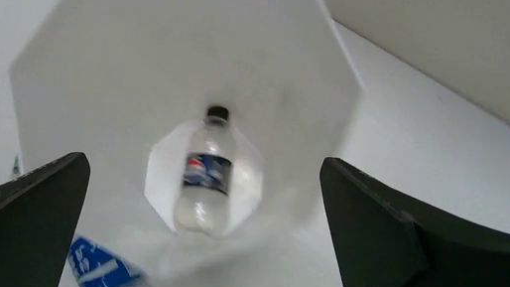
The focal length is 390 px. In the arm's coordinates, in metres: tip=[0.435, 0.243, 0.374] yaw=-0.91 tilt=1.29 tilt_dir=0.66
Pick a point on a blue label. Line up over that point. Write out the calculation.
Blue label: pixel (205, 170)
Going straight down, the gripper lands at: (216, 250)
Offset right in the image ≈ -0.011 m
Offset up in the image ≈ 0.083 m
Image right, in the arm's axes = (cos(yaw), sin(yaw)) = (cos(-0.91), sin(-0.91)) = (0.614, -0.790)
Image up, in the arm's axes = (-sin(yaw), cos(yaw)) = (0.790, 0.614)
Move = offset right × image right + offset up × image up = -0.011 × (0.614, -0.790) + 0.083 × (0.790, 0.614) = (0.059, 0.060) m
Goal = tip + move = (0.435, 0.243) + (0.059, 0.060) = (0.494, 0.303) m
Distance to move = √(0.059² + 0.060²) = 0.084 m
Lined up already (within 0.02 m)? 0.084 ≥ 0.02, so no
